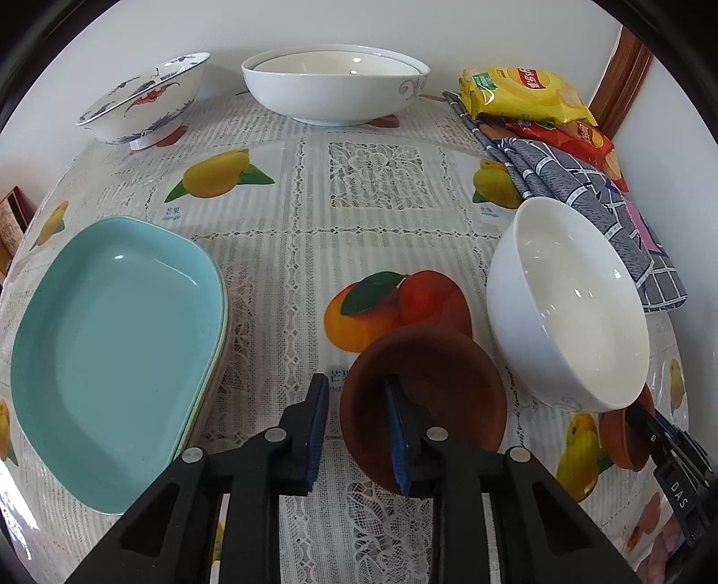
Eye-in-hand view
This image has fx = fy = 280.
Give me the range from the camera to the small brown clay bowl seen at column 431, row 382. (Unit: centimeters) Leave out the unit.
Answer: 12.0
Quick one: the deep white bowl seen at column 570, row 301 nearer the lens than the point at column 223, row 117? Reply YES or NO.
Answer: YES
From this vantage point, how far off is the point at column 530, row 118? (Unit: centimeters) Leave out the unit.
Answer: 22.9
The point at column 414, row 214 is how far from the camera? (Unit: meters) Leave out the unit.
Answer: 0.183
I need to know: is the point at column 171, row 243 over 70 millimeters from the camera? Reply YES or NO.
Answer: YES
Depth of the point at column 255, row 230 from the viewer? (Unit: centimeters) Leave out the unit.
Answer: 16.4
